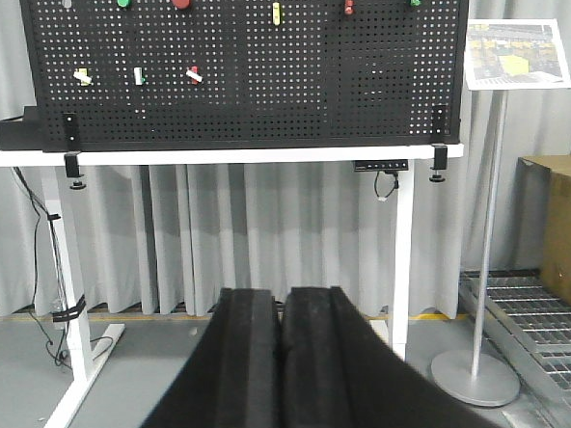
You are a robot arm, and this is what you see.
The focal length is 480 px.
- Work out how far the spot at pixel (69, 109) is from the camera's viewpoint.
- 111 centimetres, roughly.
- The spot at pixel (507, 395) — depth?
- Looks like 153 centimetres.
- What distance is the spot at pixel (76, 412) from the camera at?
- Maybe 154 centimetres.
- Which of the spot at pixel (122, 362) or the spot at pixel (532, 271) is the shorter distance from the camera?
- The spot at pixel (122, 362).
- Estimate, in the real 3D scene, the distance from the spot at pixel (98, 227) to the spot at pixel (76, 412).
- It comes to 71 centimetres.
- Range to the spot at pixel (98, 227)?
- Approximately 194 centimetres.
